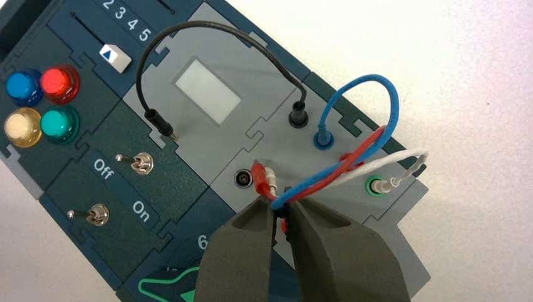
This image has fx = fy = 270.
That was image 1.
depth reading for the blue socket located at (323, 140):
174mm
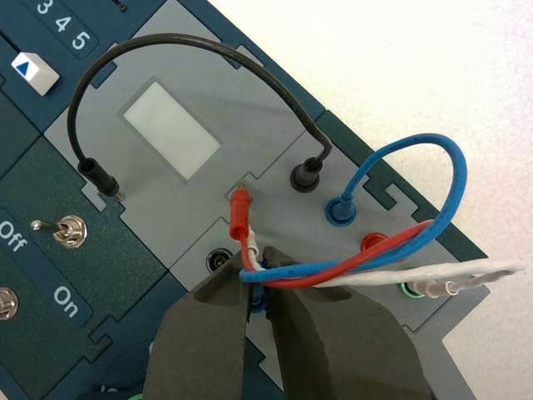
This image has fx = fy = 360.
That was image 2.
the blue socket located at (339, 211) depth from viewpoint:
155mm
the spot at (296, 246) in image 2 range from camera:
157mm
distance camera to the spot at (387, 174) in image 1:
173mm
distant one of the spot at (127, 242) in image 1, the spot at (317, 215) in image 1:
the spot at (127, 242) in image 1
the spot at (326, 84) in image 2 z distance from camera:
169mm
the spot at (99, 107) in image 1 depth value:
210mm
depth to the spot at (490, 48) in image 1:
242mm
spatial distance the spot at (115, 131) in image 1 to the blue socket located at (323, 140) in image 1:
157mm
